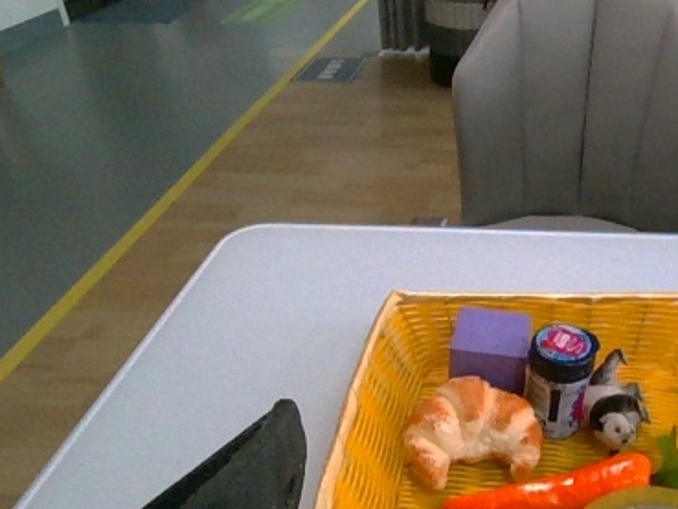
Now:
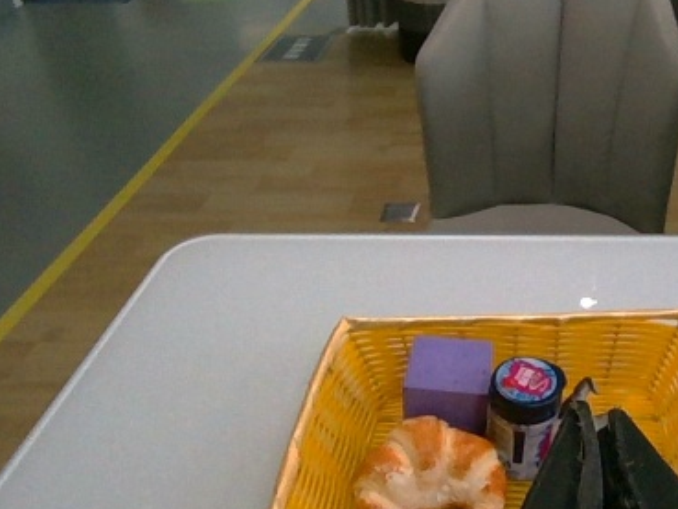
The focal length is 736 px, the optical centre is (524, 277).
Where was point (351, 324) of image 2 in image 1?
[401, 297]
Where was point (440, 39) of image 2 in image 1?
[476, 56]
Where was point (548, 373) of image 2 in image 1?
[583, 338]
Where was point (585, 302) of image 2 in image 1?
[614, 287]
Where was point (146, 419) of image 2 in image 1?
[208, 381]
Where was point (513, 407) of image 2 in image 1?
[551, 366]
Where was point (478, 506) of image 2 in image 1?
[517, 455]
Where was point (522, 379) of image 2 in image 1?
[560, 342]
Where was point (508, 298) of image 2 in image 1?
[541, 286]
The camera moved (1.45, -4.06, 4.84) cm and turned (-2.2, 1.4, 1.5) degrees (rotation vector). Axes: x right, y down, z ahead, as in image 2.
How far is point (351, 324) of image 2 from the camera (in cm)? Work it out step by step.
Same point in image 1: (401, 297)
Lens distortion: small
Without the rotation = (401, 297) rotated by (2.2, -1.4, -1.5) degrees = (383, 272)
Shift in y = 272 - 324 = -52 px
Pixels from centre = 272 - 277 = -5 px
Depth = (focal length * move down - pixels from centre * move ahead) / shift = (736 * (-4.06) - (-5) * 4.84) / (-52) = (-2988.16 - (-24.2)) / (-52) = -2963.96 / (-52) = 57.0 cm
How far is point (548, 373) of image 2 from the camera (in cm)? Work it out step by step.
Same point in image 1: (583, 338)
Lens distortion: small
Without the rotation = (583, 338) rotated by (2.2, -1.4, -1.5) degrees = (566, 308)
Shift in y = 308 - 373 = -65 px
Pixels from centre = 308 - 277 = 31 px
Depth = (focal length * move down - pixels from centre * move ahead) / shift = (736 * (-4.06) - 31 * 4.84) / (-65) = (-2988.16 - 150.04) / (-65) = -3138.2 / (-65) = 48.3 cm
